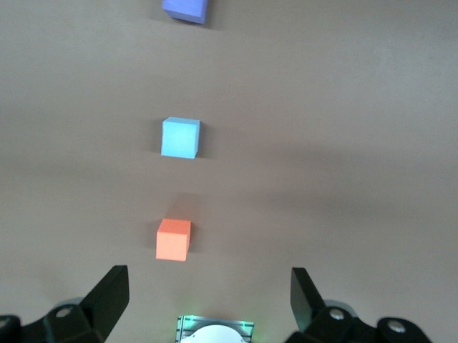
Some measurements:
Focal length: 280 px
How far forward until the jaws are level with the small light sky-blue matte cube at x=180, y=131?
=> 33.7 cm.
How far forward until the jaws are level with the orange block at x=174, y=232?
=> 38.5 cm.
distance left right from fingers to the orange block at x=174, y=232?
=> 10.0 cm left.
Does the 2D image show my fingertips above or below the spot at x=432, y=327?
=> Above.
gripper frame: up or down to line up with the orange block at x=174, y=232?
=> Down.
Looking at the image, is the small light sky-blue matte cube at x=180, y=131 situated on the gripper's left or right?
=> Left.
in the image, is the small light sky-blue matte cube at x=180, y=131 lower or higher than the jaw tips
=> Higher.
